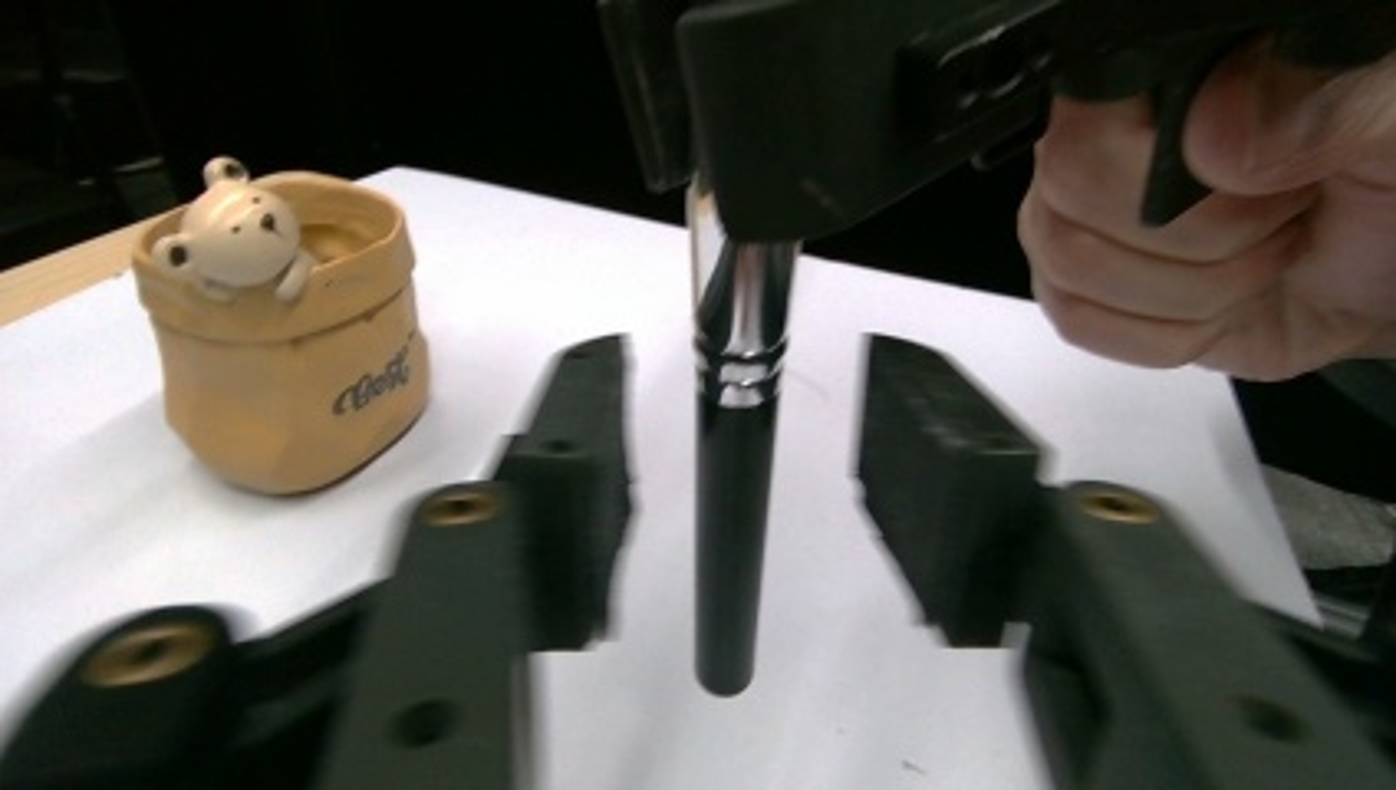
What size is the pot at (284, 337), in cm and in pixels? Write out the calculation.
Real size ≈ 9.8 cm
Opposite edges: (252, 177), (326, 485)
Size in pixels = sqrt((326 - 252)^2 + (485 - 177)^2) = 317 px
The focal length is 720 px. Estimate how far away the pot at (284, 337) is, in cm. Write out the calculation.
Distance from the camera = focal length * real size / size in pixels = 720 * 9.8 / 317 = 22.3 cm
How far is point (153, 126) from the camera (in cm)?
108.1
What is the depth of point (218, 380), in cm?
20.9
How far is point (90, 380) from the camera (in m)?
0.28
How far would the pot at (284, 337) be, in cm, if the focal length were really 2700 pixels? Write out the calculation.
Distance from the camera = focal length * real size / size in pixels = 2700 * 9.8 / 317 = 83.5 cm
